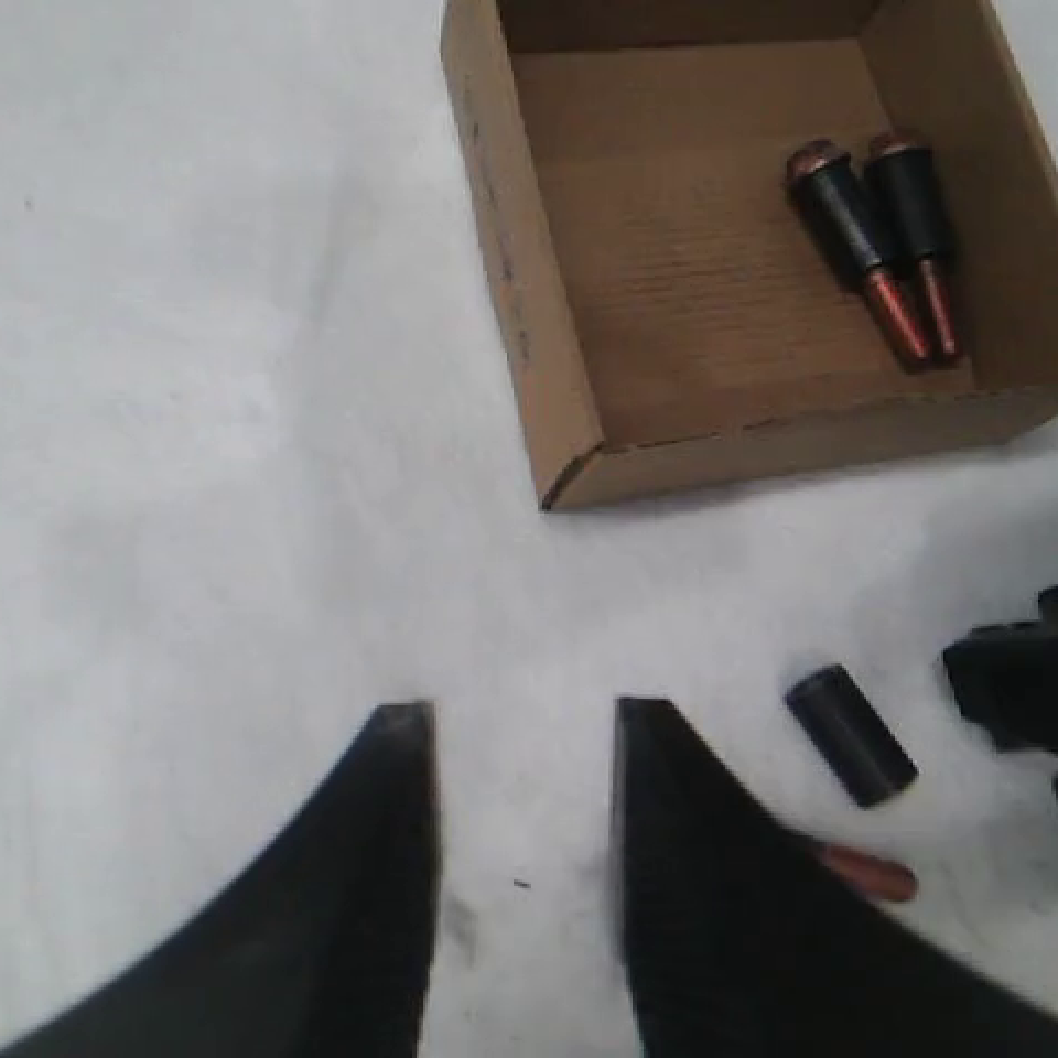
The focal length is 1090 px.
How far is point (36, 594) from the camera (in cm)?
26.0
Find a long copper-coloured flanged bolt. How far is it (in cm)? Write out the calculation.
Location: (854, 236)
Edge pixels: (805, 148), (924, 366)
Apparent size = sqrt((924 - 805)**2 + (366 - 148)**2) = 248 px
Actual size ~ 7.4 cm
Depth = focal length * actual size / apparent size = 1090 * 7.4 / 248 = 32.5 cm
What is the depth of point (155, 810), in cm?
25.0
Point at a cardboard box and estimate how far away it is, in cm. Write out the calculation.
Location: (686, 342)
Edge pixels: (486, 258), (1054, 170)
Apparent size = sqrt((1054 - 486)**2 + (258 - 170)**2) = 575 px
Actual size ~ 15.2 cm
Depth = focal length * actual size / apparent size = 1090 * 15.2 / 575 = 28.8 cm
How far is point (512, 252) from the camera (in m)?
0.282
